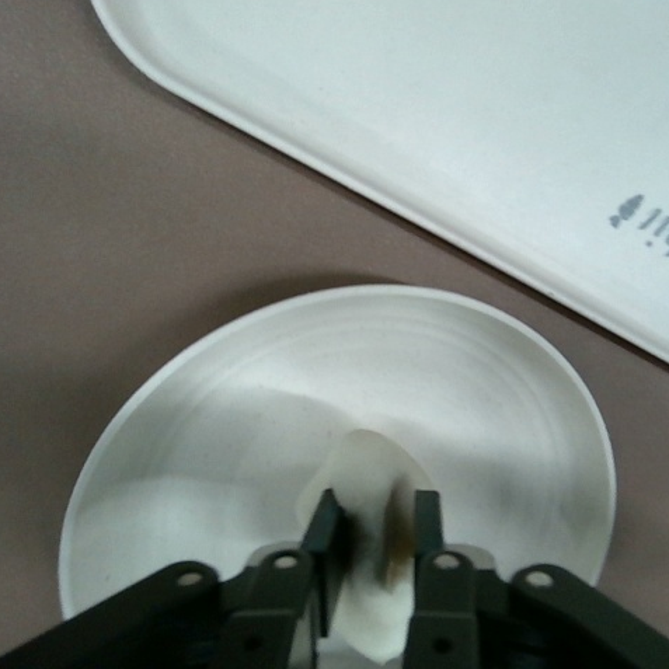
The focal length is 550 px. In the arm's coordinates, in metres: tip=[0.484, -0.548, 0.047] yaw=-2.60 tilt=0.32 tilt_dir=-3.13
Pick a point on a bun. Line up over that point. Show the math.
Bun: at (368, 467)
Going straight down, the gripper lands at: (379, 543)
Gap right in the picture: about -0.002 m
Gap up in the picture: about 0.024 m
Picture right, in the arm's axes = (cos(yaw), sin(yaw)) = (cos(-2.60), sin(-2.60)) = (-0.857, -0.516)
Picture up, in the arm's axes = (-sin(yaw), cos(yaw)) = (0.516, -0.857)
Move = gap right * picture right + gap up * picture up = -0.002 * (-0.857, -0.516) + 0.024 * (0.516, -0.857) = (0.014, -0.020) m
Target = tip + move = (0.484, -0.548) + (0.014, -0.020) = (0.498, -0.568) m
Distance to move = sqrt(0.014^2 + (-0.020)^2) = 0.024 m
Already lined up (within 0.02 m)? 0.024 >= 0.02, so no
